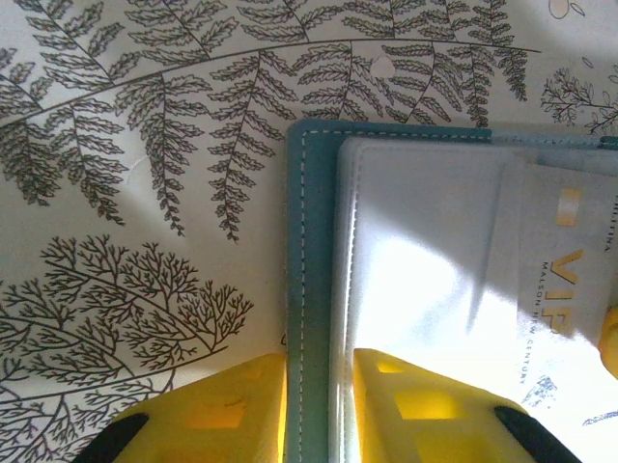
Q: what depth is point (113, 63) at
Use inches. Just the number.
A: 3.1
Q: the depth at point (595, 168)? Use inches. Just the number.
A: 4.5
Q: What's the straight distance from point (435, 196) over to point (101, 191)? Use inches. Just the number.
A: 3.1
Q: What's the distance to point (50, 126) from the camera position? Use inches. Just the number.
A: 3.0
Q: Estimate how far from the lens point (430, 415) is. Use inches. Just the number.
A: 2.9
